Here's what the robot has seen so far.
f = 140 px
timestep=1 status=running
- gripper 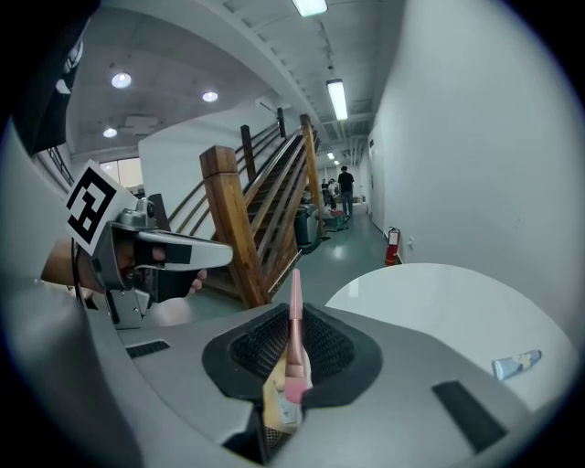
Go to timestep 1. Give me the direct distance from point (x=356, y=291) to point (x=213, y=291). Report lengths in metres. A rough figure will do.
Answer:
1.9 meters
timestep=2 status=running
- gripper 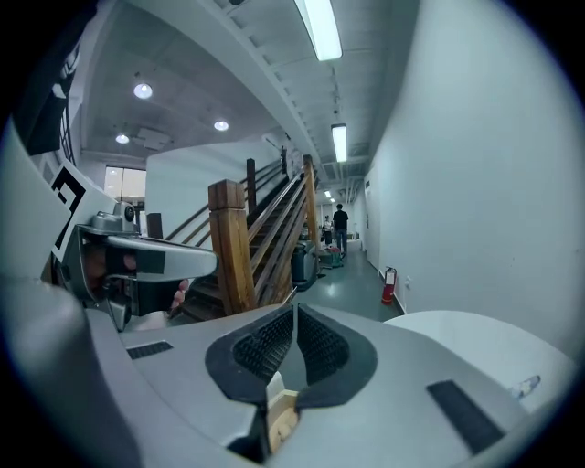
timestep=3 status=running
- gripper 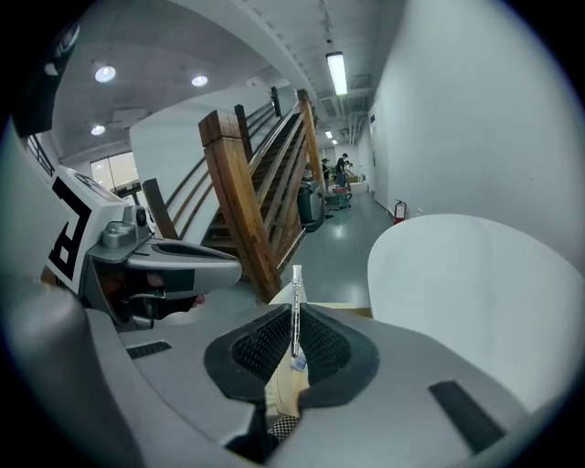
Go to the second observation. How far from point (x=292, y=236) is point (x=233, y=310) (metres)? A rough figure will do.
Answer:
1.4 meters
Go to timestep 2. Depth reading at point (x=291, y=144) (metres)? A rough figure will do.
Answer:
5.3 meters
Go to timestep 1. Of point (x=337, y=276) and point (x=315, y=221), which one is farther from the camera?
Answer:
point (x=315, y=221)
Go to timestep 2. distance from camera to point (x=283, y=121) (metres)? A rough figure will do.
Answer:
1.6 meters
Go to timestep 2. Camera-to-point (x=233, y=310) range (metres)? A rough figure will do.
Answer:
0.8 meters
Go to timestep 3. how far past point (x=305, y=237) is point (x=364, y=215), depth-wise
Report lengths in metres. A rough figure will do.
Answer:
0.4 meters
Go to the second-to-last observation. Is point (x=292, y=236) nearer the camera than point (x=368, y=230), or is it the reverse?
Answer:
point (x=292, y=236)
